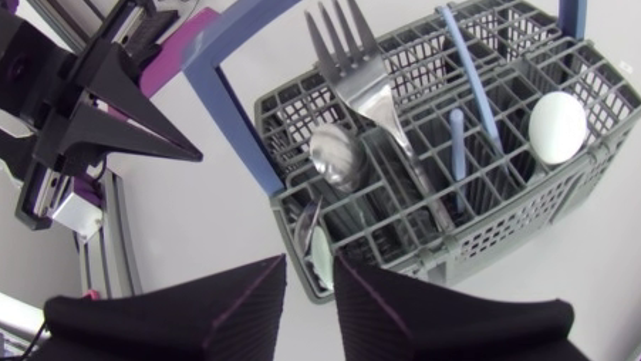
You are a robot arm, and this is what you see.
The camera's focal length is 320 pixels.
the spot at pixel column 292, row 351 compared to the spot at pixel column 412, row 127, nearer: The spot at pixel column 412, row 127
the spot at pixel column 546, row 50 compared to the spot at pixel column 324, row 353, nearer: The spot at pixel column 546, row 50
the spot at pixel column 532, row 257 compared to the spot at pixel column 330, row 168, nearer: The spot at pixel column 330, row 168
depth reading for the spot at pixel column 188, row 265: 12.7 inches
